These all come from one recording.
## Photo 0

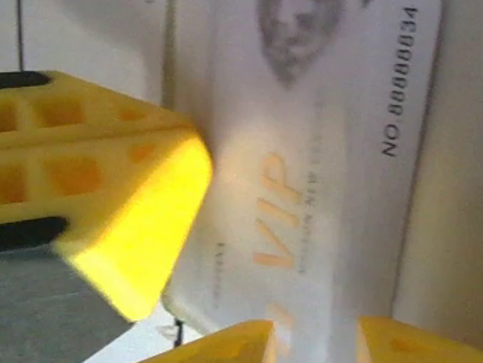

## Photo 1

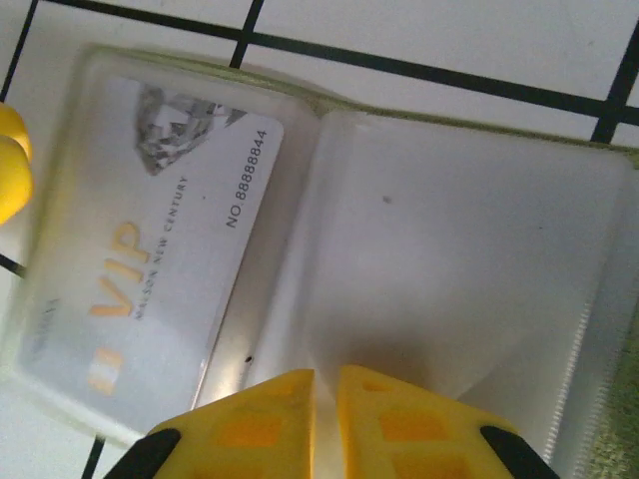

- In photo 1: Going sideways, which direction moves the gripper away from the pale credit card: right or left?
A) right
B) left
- A) right
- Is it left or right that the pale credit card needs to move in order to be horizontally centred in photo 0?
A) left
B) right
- A) left
